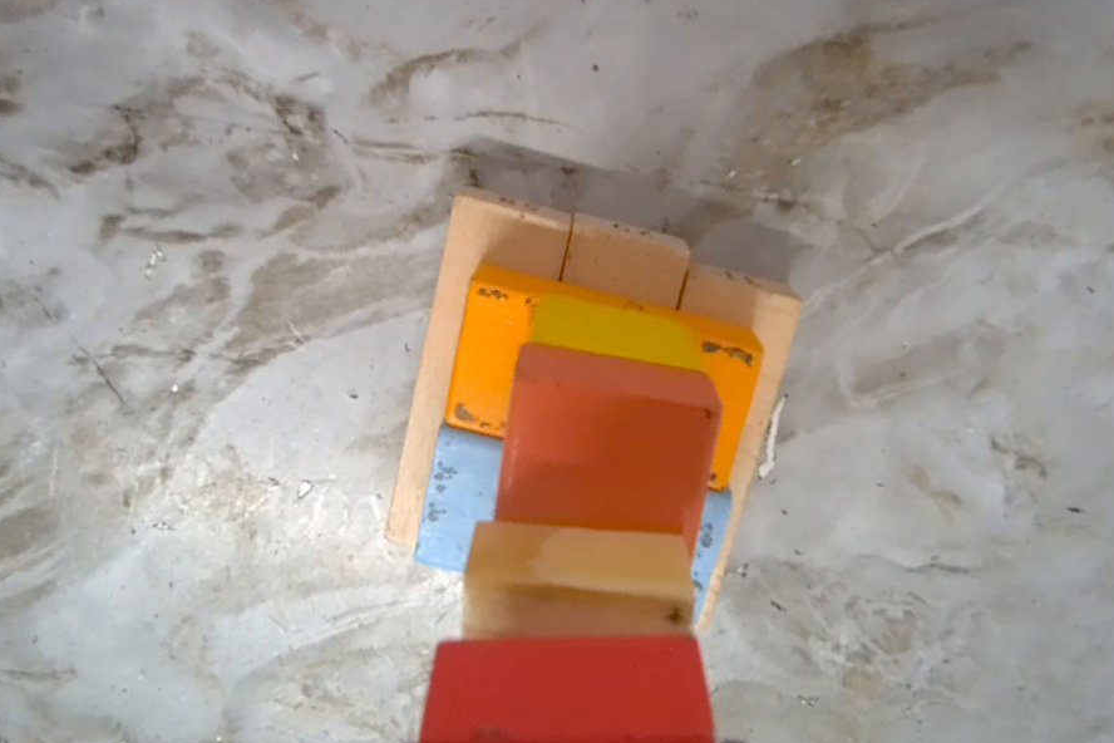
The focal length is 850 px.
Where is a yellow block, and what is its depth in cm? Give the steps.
Pixel: (552, 580)
Opposite edges: (464, 579), (691, 579)
Size in the image = 691 - 464 = 227 px
True size ≈ 2.9 cm
Depth = focal length * true size / size in the image = 850 * 2.9 / 227 = 10.9 cm
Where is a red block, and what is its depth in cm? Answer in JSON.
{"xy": [568, 732], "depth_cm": 8.7}
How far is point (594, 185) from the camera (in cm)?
18.3
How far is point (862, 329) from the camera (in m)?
0.190
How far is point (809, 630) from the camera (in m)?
0.208
